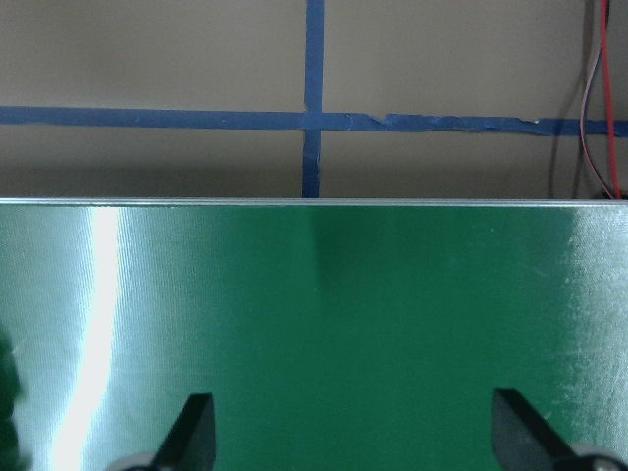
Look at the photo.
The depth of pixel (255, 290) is 0.209 m.
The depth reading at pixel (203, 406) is 0.135 m.
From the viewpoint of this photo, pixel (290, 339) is 0.213 m away.
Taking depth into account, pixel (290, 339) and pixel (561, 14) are 0.234 m apart.
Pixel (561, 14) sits 0.256 m from the camera.
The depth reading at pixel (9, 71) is 0.254 m.
